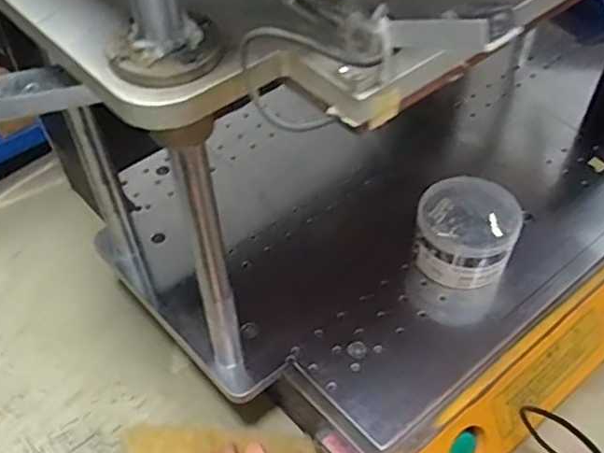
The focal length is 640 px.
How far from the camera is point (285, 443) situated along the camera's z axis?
0.617 metres

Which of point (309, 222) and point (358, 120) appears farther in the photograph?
point (309, 222)

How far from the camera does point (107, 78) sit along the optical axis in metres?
0.352

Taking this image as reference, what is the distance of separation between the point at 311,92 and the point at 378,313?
0.313 meters

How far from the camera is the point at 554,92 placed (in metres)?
0.880

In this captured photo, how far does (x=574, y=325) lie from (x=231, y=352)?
33.2cm

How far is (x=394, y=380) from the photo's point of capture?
0.578m

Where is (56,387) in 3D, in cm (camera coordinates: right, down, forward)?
(-26.4, 17.3, 67.4)

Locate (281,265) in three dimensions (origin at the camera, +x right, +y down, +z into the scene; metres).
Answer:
(-0.022, 0.044, 0.684)

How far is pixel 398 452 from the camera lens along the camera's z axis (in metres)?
0.531

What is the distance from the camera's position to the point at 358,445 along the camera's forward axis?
53.8cm

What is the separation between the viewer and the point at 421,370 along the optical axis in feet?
1.921

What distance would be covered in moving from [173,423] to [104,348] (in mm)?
123

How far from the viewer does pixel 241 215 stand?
76.1cm

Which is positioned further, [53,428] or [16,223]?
[16,223]

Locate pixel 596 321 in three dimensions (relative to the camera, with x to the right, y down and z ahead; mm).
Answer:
(298, 98, 646)

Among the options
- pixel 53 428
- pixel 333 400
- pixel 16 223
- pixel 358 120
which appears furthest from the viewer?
pixel 16 223

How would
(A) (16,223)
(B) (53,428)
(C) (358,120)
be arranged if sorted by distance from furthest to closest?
1. (A) (16,223)
2. (B) (53,428)
3. (C) (358,120)

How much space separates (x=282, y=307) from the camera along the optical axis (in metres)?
0.648

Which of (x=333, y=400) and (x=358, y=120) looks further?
(x=333, y=400)

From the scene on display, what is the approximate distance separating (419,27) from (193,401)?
1.550ft

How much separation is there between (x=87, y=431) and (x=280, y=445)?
201 millimetres

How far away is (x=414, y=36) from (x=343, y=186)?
0.432m
